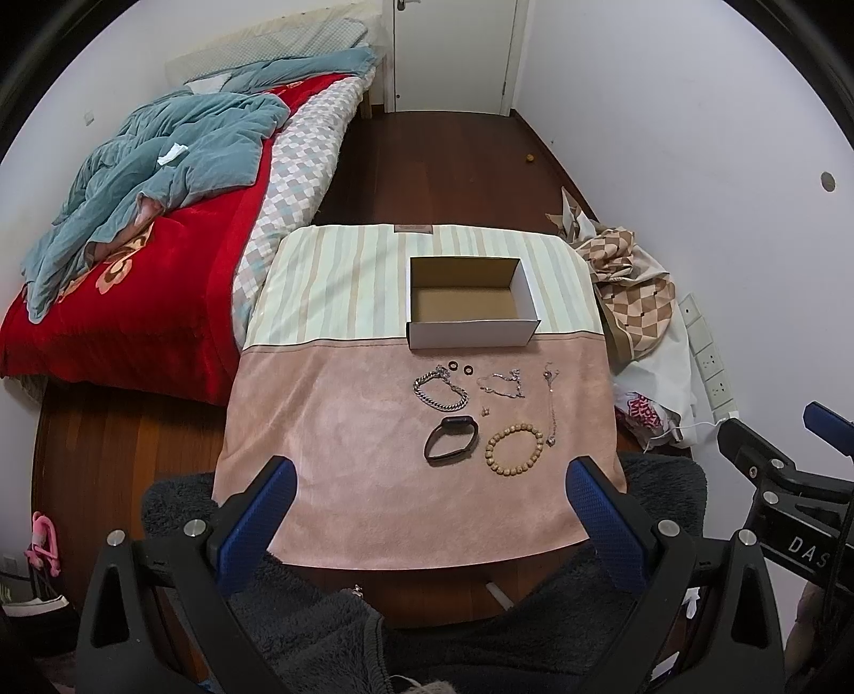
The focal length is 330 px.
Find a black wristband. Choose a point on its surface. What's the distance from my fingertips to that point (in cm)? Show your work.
Where the fingertips would meet: pixel (429, 447), depth ≈ 13.1 cm
Black wristband: pixel (452, 425), depth ≈ 41.8 cm
Forward = object depth - fingertip depth = 41.8 - 13.1 = 28.7 cm
Right of the fingertips ≈ 3.0 cm
Down from the fingertips ≈ 4.7 cm
Distance = sqrt(forward^2 + right^2 + down^2) = sqrt(28.7^2 + 3.0^2 + 4.7^2) = 29.2 cm
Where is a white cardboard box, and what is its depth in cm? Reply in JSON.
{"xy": [464, 299], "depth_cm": 51.5}
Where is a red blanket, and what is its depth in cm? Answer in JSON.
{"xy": [170, 280], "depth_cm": 45.4}
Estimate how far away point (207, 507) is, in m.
0.323
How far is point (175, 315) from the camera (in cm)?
45.7
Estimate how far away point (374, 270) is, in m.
0.536
